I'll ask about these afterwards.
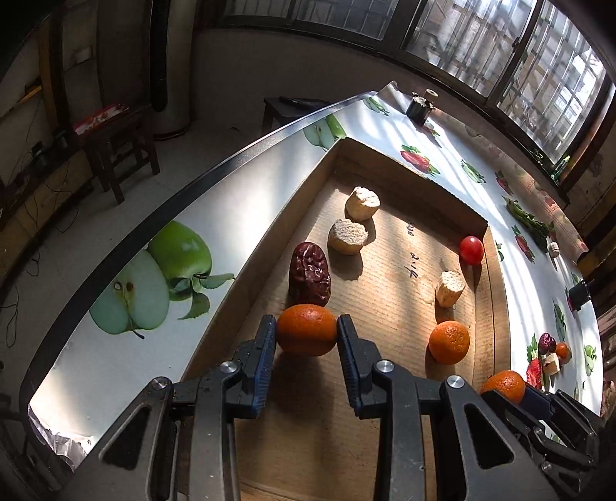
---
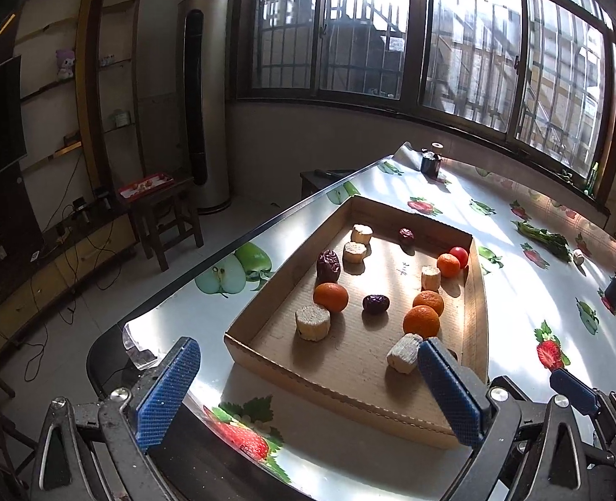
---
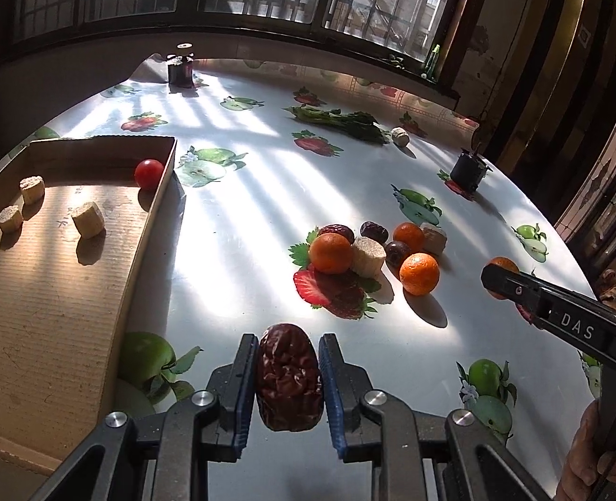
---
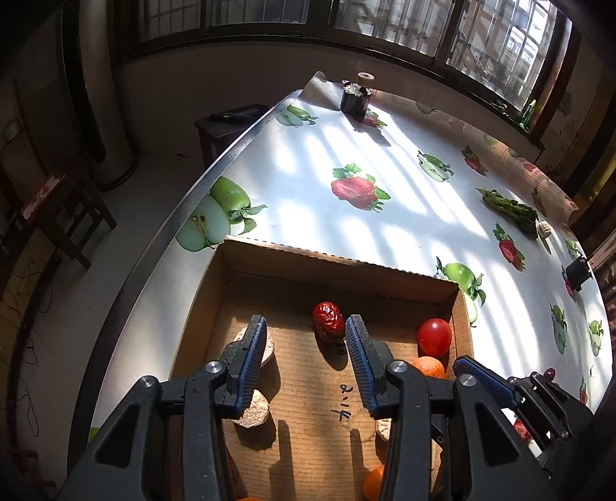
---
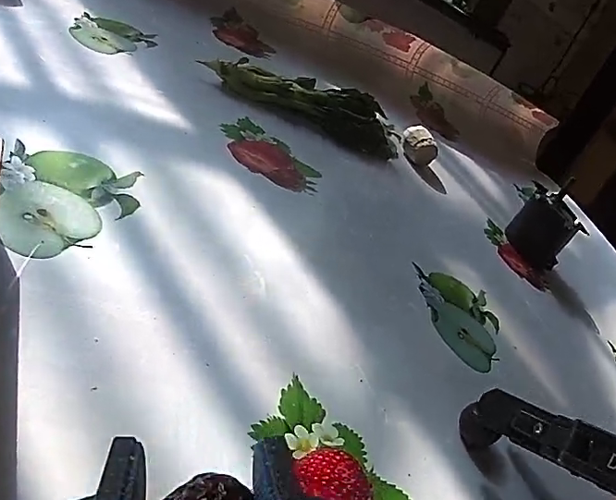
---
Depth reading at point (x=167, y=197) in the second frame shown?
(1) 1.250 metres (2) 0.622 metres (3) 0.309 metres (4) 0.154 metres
1
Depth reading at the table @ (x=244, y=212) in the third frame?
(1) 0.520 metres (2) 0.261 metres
2
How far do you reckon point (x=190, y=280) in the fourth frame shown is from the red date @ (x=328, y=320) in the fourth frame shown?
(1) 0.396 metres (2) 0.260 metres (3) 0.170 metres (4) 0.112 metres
4
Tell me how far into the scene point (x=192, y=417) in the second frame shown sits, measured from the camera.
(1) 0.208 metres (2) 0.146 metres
2
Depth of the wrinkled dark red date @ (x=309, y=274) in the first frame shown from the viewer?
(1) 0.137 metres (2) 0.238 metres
1
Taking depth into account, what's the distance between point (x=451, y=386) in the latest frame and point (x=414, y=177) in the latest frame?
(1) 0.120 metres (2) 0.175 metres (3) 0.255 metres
3
